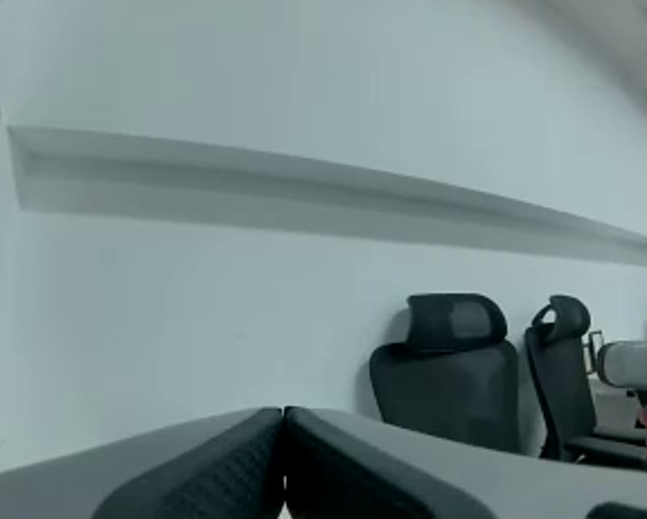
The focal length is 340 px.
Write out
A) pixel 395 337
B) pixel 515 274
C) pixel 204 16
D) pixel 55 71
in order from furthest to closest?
pixel 515 274 → pixel 395 337 → pixel 204 16 → pixel 55 71

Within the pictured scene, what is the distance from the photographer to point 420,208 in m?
1.19

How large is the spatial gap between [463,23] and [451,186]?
2.931ft

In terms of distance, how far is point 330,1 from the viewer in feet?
3.28

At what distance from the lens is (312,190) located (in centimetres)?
102.1

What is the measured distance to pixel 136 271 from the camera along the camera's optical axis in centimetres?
78.1

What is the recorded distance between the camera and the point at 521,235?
4.652 ft

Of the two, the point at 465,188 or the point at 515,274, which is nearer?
the point at 465,188

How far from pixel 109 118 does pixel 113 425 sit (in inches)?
29.16

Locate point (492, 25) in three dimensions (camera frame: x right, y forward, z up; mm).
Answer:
(876, 1437, 1154)

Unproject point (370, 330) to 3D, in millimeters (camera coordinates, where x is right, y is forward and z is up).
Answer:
(145, 1031, -216)

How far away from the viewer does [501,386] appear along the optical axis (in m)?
1.04

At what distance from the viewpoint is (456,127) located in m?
1.11

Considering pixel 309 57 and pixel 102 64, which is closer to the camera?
pixel 102 64

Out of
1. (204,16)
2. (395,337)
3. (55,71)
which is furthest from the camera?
(395,337)

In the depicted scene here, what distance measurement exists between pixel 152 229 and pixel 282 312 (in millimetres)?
416

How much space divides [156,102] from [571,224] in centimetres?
182.4

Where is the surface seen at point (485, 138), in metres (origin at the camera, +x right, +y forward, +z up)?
(0.606, 1.175, 0.438)

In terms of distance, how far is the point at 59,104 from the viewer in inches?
23.82

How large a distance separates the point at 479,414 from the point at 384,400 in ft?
1.08

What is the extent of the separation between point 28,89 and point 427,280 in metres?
1.28

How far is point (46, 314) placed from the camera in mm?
670

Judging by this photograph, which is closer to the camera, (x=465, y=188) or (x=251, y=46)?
(x=251, y=46)
